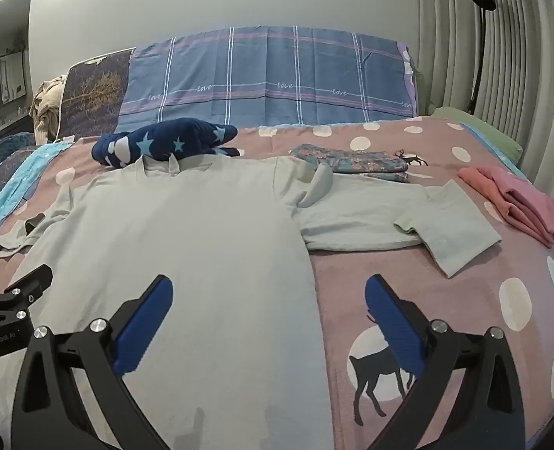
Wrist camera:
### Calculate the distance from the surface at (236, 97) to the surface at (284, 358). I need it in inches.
38.5 inches

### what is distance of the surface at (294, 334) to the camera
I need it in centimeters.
17.9 centimeters

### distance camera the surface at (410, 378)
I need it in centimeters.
14.4 centimeters

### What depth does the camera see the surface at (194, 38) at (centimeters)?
83.4 centimeters

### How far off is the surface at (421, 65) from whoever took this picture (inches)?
41.8 inches

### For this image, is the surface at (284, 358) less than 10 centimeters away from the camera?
nope

